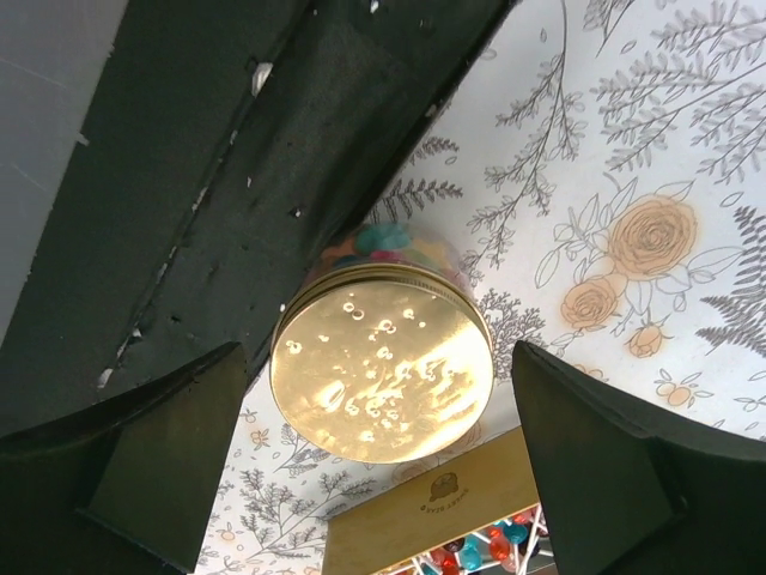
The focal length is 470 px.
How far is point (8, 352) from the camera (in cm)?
25.4
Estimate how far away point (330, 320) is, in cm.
16.0
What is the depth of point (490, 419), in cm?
26.5
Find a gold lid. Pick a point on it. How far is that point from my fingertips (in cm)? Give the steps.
Where the fingertips would meet: pixel (379, 353), depth ≈ 14.9 cm
Gold lid: pixel (381, 350), depth ≈ 16.7 cm
Forward = object depth - fingertip depth = 16.7 - 14.9 = 1.8 cm
Right of the fingertips ≈ 0.1 cm
Down from the fingertips ≈ 0.1 cm
Distance = √(forward² + right² + down²) = √(1.8² + 0.1² + 0.1²) = 1.8 cm
